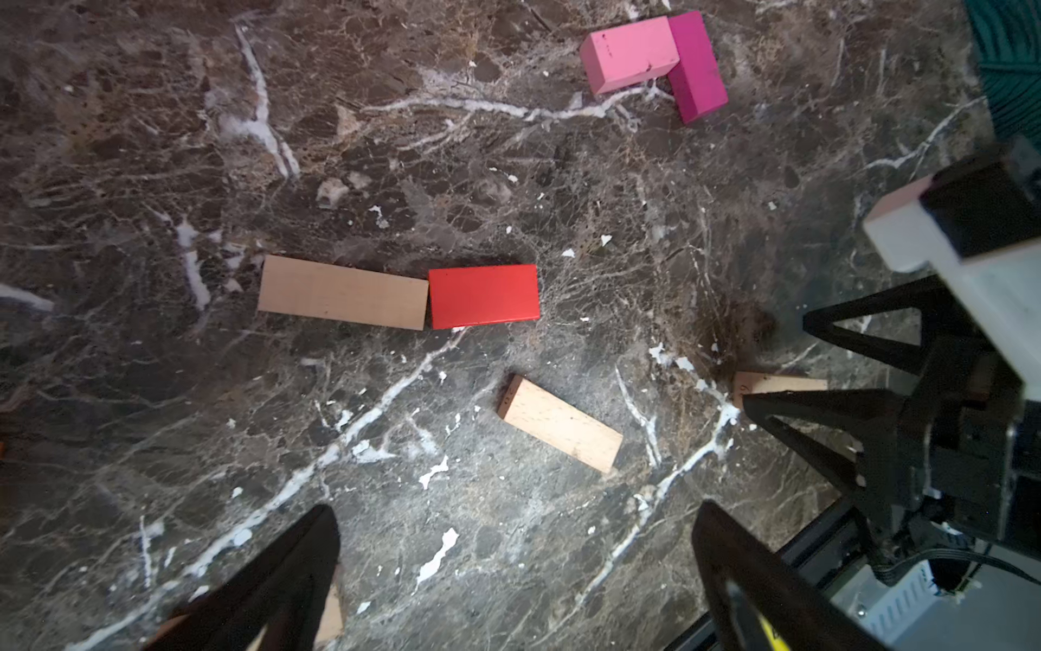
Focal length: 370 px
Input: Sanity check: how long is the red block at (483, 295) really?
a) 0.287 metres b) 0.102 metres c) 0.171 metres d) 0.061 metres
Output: d) 0.061 metres
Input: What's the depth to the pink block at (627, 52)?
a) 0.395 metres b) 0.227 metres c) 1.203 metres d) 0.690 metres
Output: b) 0.227 metres
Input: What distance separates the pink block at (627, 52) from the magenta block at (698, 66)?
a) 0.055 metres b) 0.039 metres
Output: a) 0.055 metres
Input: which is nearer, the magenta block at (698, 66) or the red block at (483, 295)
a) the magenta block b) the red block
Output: b) the red block
